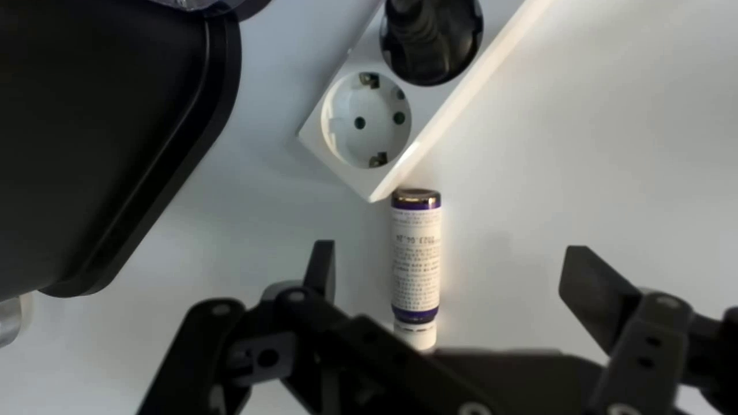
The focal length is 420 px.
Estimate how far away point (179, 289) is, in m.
0.28
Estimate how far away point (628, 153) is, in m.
0.18
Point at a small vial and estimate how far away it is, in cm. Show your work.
Position in the image: (416, 202)
Edges: (392, 269), (440, 269)
Size in the image = 440 - 392 = 48 px
True size: about 2.3 cm
Depth = focal length * true size / size in the image = 420 * 2.3 / 48 = 20.1 cm
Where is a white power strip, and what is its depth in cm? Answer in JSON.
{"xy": [380, 117], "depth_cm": 18.9}
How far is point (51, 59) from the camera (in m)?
0.17
